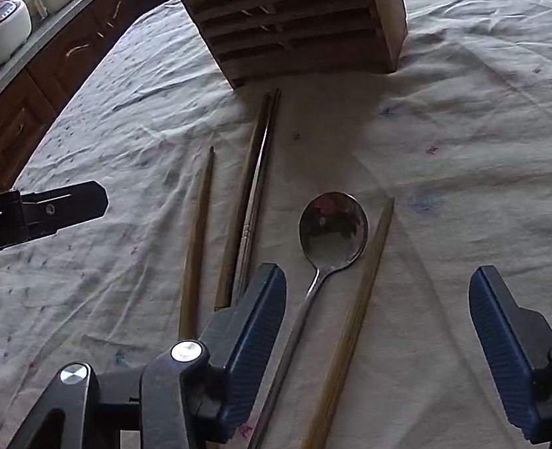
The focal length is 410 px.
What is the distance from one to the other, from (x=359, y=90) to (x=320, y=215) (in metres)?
0.113

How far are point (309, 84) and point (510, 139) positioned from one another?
5.93 inches

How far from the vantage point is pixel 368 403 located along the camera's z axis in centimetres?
14.2

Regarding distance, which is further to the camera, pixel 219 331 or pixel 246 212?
pixel 246 212

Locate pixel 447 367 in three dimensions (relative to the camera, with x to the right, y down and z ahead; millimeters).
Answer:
(60, 55, 135)

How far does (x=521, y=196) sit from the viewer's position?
0.518ft

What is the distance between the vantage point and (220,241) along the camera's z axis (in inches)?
8.89

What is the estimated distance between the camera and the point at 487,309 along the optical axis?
0.306 feet

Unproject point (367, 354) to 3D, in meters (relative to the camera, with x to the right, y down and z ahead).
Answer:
(0.034, 0.052, 0.153)

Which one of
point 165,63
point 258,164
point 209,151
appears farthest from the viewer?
point 165,63

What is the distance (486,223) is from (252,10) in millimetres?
210

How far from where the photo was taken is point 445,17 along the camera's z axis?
0.263 m

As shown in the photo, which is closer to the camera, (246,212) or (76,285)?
(246,212)

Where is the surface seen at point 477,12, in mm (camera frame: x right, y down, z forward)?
(148, -161, 251)

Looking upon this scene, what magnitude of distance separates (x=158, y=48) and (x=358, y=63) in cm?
33.0

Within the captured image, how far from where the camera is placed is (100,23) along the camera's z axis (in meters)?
1.236

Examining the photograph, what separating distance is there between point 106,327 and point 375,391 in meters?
0.162

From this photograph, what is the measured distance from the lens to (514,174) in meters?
0.166

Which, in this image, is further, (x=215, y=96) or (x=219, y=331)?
(x=215, y=96)

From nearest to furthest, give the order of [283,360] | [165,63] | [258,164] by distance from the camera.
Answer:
1. [283,360]
2. [258,164]
3. [165,63]

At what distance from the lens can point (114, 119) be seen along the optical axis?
40.0 centimetres

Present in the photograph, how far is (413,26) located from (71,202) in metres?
0.263

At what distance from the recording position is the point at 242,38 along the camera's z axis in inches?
11.05
